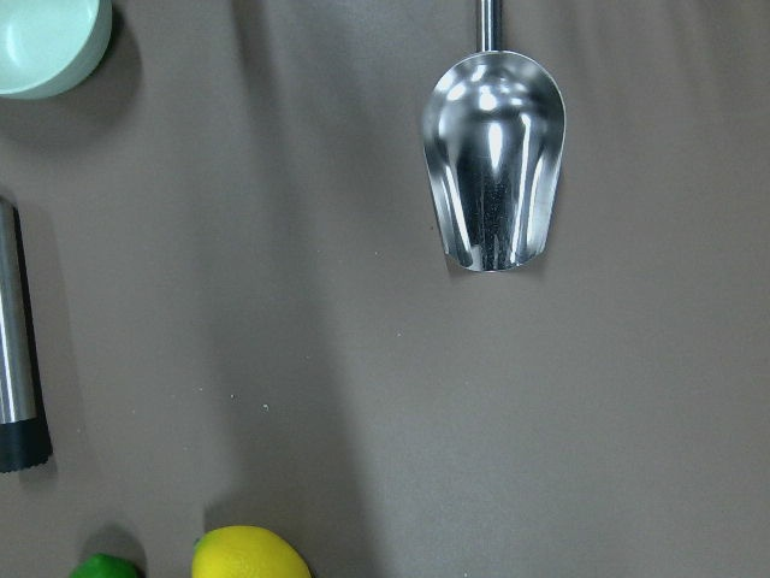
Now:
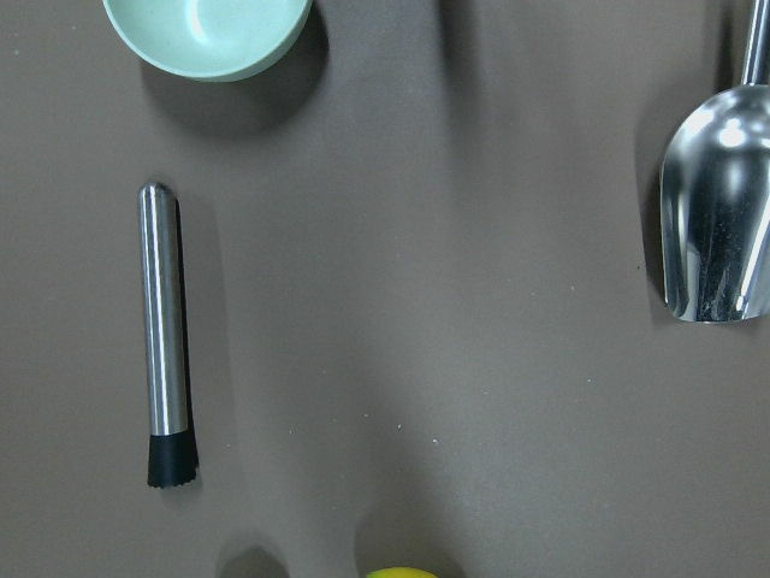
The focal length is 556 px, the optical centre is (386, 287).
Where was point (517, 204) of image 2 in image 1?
[319, 182]
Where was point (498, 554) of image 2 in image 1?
[334, 506]
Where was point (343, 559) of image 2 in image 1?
[192, 527]
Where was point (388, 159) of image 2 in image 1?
[201, 154]
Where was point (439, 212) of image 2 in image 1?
[251, 196]
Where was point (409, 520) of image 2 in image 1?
[249, 483]
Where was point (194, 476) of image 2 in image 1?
[45, 460]
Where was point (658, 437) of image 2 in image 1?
[467, 381]
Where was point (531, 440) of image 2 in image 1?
[352, 395]
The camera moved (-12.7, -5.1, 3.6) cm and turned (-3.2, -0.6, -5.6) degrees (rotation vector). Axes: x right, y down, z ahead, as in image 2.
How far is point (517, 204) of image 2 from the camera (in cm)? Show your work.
Match in image 1: (319, 182)
Lens distortion: small
Without the rotation = (319, 182) rotated by (3.2, 0.6, 5.6) degrees = (336, 144)
Shift in x = 336 - 517 = -181 px
Pixels from centre = 336 - 386 = -50 px
Depth = (focal length * move right - pixels from centre * move ahead) / shift = (556 * (-12.7) - (-50) * 3.6) / (-181) = (-7061.2 - (-180)) / (-181) = -6881.2 / (-181) = 38.0 cm
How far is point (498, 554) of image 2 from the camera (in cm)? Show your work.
Match in image 1: (334, 506)
Lens distortion: small
Without the rotation = (334, 506) rotated by (3.2, 0.6, 5.6) degrees = (322, 465)
Shift in x = 322 - 498 = -176 px
Pixels from centre = 322 - 386 = -64 px
Depth = (focal length * move right - pixels from centre * move ahead) / shift = (556 * (-12.7) - (-64) * 3.6) / (-176) = (-7061.2 - (-230.4)) / (-176) = -6830.8 / (-176) = 38.8 cm
